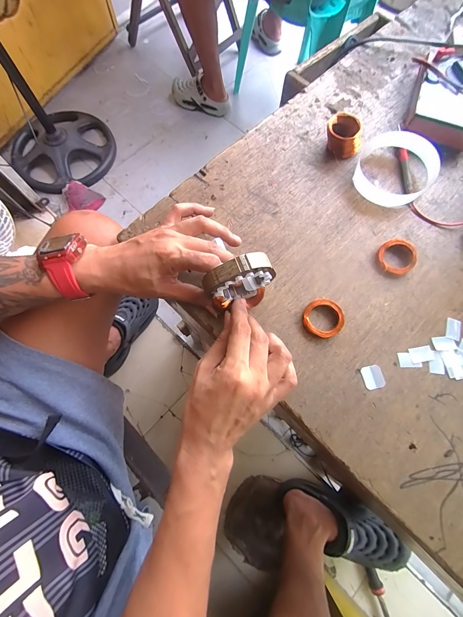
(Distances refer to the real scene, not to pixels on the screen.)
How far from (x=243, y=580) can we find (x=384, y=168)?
0.91m

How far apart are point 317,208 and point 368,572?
2.705 feet

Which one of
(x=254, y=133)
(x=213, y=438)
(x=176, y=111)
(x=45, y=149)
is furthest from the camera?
(x=176, y=111)

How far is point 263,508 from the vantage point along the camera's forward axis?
0.67m

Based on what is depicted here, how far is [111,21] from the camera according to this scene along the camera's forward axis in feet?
4.45

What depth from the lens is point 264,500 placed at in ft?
2.22

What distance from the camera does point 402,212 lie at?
0.36 m

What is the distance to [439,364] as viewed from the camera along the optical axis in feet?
0.99

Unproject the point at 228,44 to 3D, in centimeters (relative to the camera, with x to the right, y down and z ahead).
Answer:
(-1.3, -127.3, 131.9)

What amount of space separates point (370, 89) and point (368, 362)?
0.42 m

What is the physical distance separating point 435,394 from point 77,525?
1.274 ft

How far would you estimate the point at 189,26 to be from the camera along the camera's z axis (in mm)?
1027

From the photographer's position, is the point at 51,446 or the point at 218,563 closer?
the point at 51,446

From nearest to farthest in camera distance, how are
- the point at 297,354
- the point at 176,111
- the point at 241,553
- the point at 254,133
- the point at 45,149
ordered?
the point at 297,354 < the point at 254,133 < the point at 241,553 < the point at 45,149 < the point at 176,111

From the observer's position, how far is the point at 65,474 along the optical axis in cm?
33.2

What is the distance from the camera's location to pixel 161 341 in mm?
803

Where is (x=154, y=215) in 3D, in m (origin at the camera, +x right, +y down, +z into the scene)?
(-0.100, -0.120, 0.354)

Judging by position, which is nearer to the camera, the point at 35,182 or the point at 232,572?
the point at 232,572

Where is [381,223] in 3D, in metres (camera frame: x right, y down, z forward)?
(0.195, -0.110, 0.355)

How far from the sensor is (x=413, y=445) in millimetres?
277

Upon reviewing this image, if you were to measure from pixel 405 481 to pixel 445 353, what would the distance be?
141mm

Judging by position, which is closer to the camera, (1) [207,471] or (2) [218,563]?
(1) [207,471]

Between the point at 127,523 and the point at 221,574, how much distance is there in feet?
1.75
